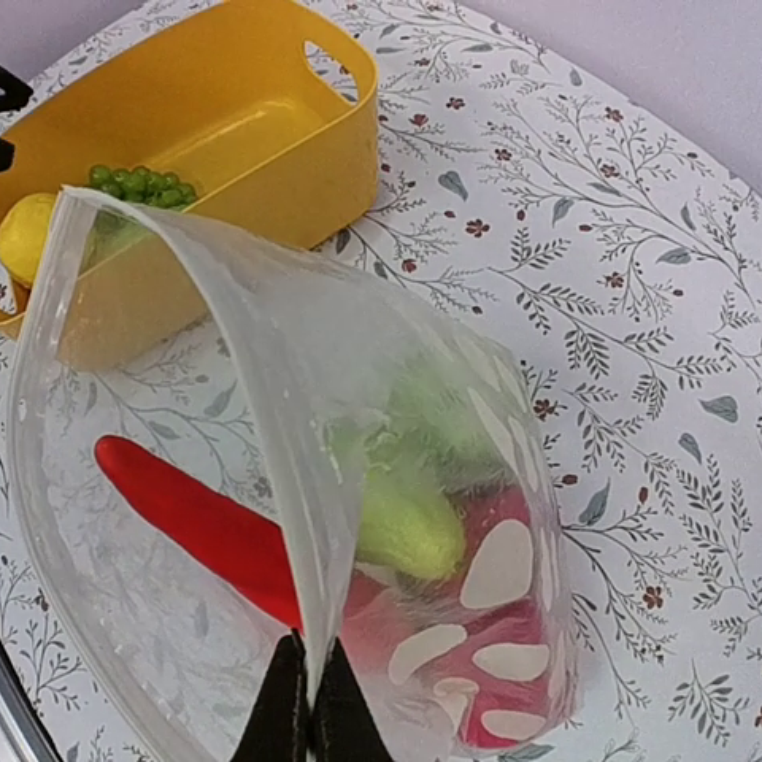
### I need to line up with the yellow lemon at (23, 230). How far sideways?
19.9 centimetres to the left.

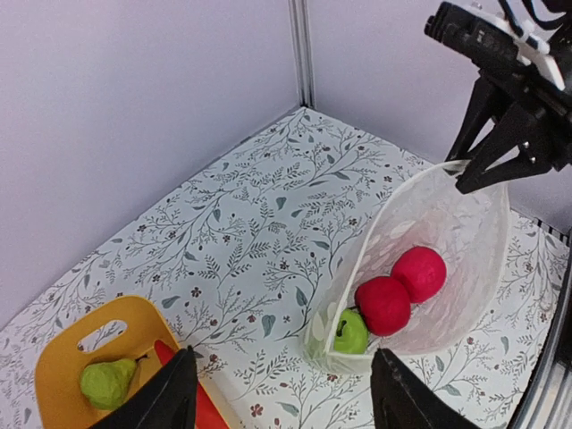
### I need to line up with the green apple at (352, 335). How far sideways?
7.6 centimetres to the right.

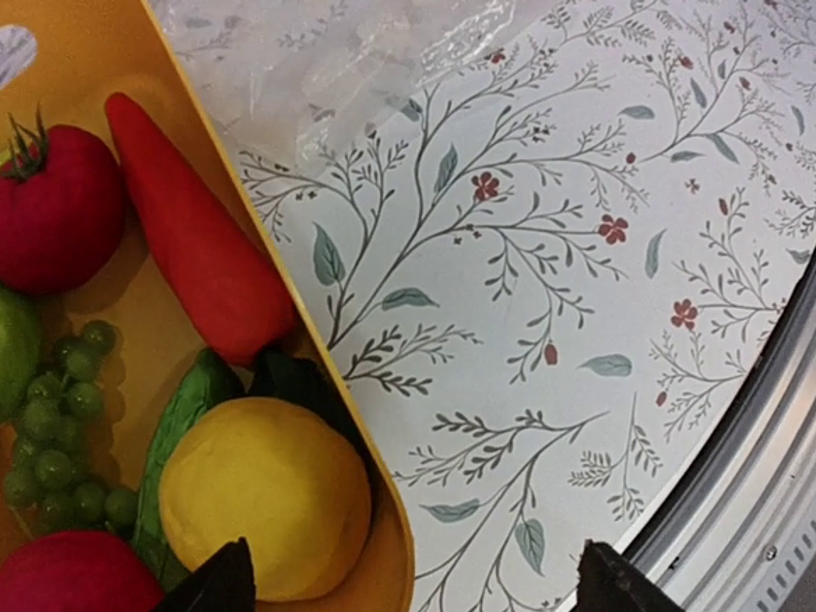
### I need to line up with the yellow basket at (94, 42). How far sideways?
16.0 centimetres to the left.

